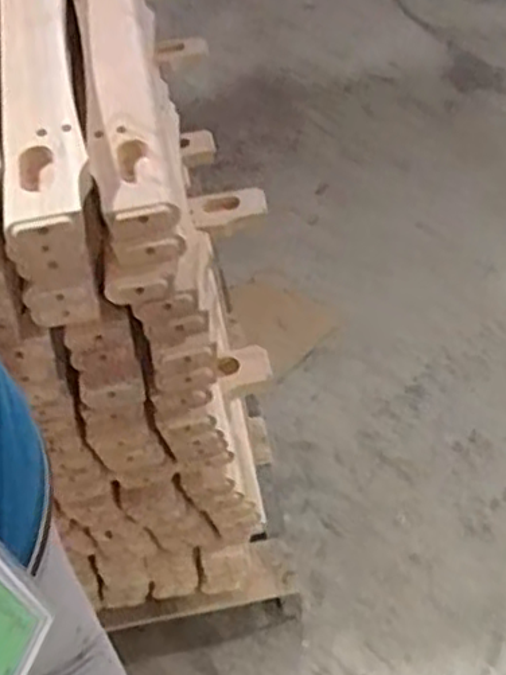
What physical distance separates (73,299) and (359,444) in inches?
35.95

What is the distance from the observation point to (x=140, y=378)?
87.4 centimetres

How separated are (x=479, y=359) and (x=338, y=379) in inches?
11.27

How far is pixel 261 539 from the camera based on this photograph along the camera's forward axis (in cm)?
131.5

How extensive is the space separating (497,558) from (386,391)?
397mm

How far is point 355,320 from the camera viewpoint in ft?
5.771

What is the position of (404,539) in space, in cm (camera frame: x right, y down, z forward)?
(25.4, 34.0, 140.6)

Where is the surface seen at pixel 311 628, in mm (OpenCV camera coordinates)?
(94, 465, 1335)

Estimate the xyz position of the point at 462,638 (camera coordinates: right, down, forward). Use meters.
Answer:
(0.326, 0.469, 1.302)

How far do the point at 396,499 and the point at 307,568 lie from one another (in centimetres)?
20.2

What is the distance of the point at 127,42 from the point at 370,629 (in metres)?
0.931

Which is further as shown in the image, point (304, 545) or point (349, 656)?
point (304, 545)

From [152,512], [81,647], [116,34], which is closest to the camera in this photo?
[81,647]

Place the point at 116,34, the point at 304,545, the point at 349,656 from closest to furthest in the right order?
the point at 116,34 < the point at 349,656 < the point at 304,545

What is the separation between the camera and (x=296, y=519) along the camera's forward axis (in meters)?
1.478

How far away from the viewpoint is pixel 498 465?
1.508 metres

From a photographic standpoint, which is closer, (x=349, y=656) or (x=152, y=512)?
(x=152, y=512)

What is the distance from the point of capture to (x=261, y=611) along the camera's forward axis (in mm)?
1350

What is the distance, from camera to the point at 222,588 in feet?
4.099

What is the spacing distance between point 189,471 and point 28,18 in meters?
0.551

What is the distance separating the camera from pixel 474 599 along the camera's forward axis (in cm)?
133.4

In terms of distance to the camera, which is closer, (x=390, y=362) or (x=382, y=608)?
(x=382, y=608)

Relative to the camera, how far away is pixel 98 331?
82.8 centimetres
